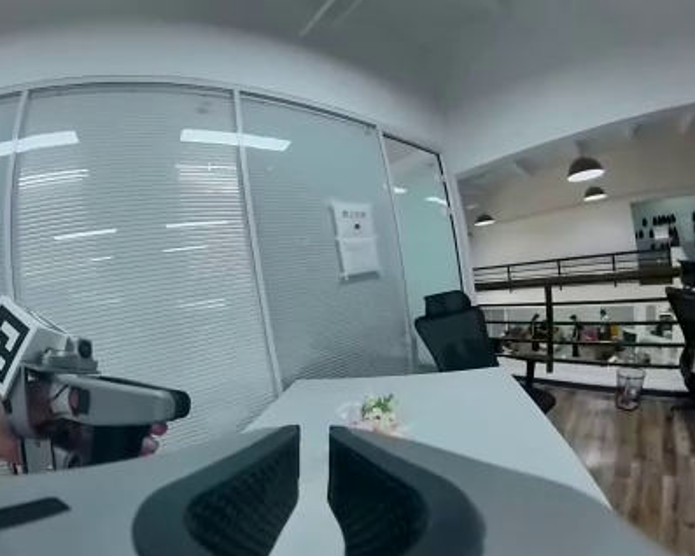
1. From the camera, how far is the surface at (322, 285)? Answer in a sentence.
The camera sees the surface at (322, 285) at a depth of 1.49 m.
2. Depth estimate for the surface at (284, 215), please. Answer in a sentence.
Seen from the camera, the surface at (284, 215) lies at a depth of 1.38 m.
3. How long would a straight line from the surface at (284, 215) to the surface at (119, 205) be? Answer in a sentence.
The distance separating the surface at (284, 215) and the surface at (119, 205) is roughly 0.80 m.
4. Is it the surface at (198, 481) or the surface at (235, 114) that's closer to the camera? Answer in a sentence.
Looking at the surface at (198, 481) and the surface at (235, 114), what sits nearer the lens is the surface at (198, 481).
